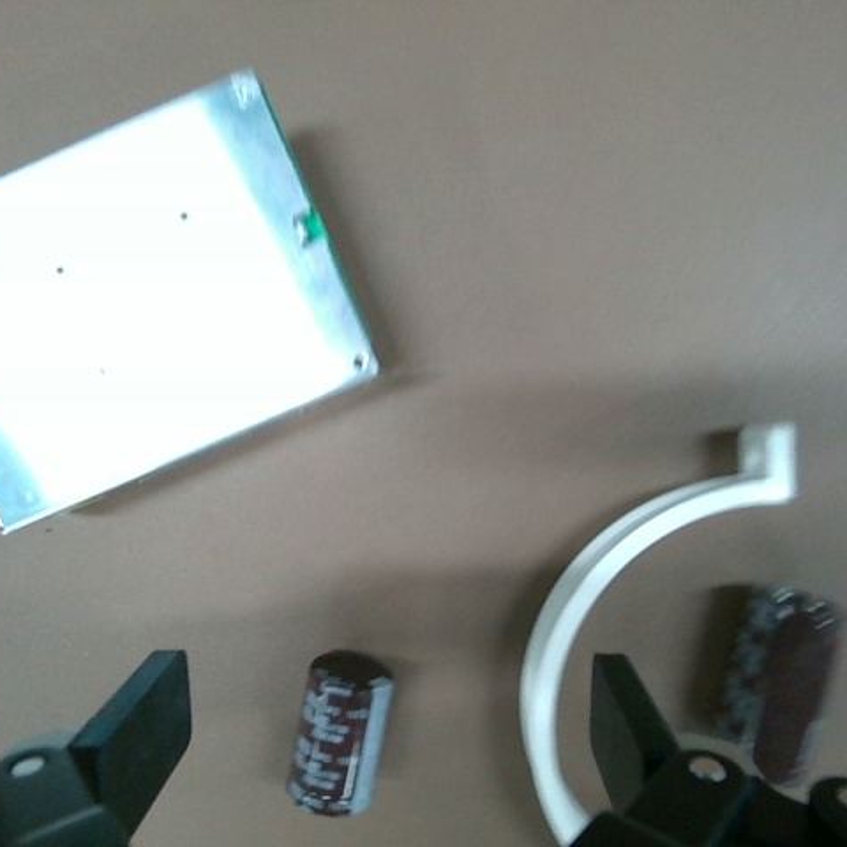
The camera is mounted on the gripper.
Is the width of the capacitor above 1.3 centimetres? Answer yes or no. -> Yes
I want to know how far the capacitor is from the camera. Measure in centimetres. Digits only. -> 22.8
